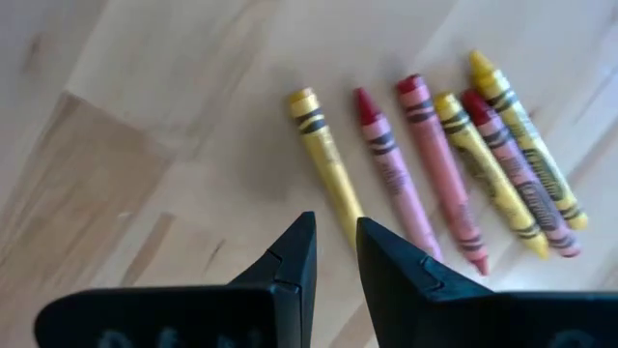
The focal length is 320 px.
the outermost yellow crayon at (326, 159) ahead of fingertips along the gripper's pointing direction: 12 millimetres
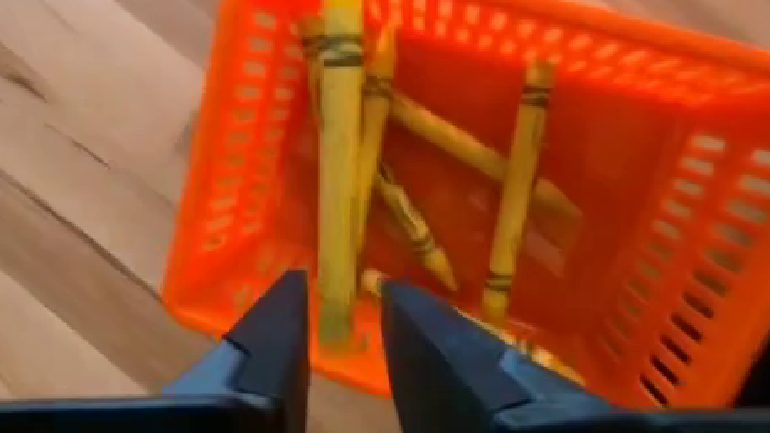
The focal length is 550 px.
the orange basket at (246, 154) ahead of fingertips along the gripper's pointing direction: 70 millimetres
